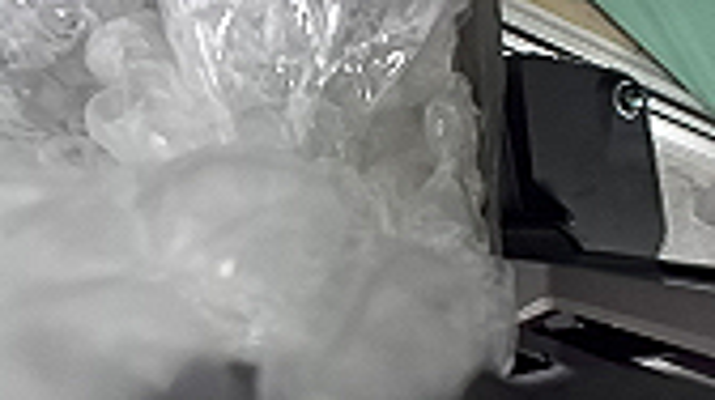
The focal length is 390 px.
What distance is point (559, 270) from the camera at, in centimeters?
28.5
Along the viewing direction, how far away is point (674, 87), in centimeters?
99.0
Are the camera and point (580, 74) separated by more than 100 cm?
No.
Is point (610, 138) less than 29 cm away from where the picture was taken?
No.
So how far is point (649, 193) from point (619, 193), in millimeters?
59
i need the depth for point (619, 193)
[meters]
0.563
